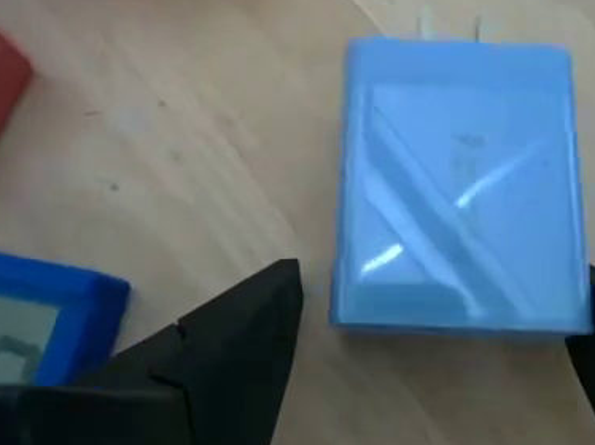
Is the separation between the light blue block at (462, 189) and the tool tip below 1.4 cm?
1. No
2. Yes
1.

